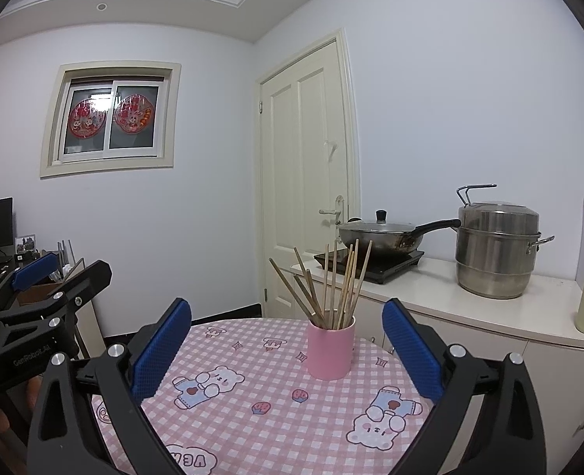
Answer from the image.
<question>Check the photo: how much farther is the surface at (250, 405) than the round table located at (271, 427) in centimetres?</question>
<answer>4.4 cm</answer>
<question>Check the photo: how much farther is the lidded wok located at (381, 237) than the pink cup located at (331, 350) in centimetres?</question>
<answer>34.8 cm</answer>
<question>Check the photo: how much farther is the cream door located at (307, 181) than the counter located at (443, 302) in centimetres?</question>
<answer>97.7 cm</answer>
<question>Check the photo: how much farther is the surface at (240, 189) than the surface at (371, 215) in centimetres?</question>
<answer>72.5 cm</answer>
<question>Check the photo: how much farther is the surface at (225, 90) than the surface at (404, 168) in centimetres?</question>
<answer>71.0 cm</answer>
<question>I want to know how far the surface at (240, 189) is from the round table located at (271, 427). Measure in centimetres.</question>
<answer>176.8 cm</answer>
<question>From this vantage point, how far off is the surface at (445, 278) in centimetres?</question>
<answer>64.8 cm</answer>
